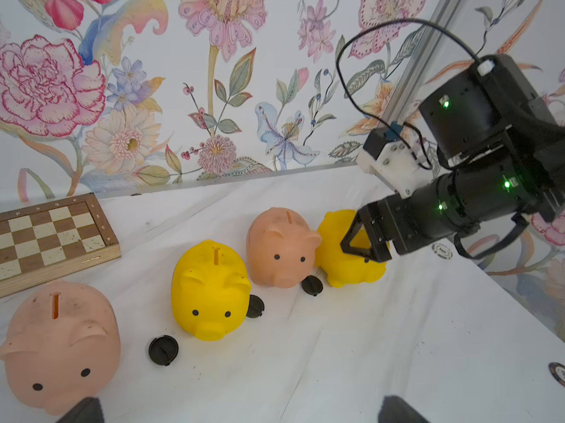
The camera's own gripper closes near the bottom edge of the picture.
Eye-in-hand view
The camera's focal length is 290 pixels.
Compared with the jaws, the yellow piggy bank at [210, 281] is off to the left.
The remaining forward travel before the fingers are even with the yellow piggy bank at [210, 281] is 209 mm.
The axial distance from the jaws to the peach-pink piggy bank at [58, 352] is 122 mm.
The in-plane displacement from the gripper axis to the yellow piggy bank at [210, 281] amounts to 36 mm left and 85 mm down.
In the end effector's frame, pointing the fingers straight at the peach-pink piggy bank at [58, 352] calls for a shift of 157 mm left and 97 mm down.
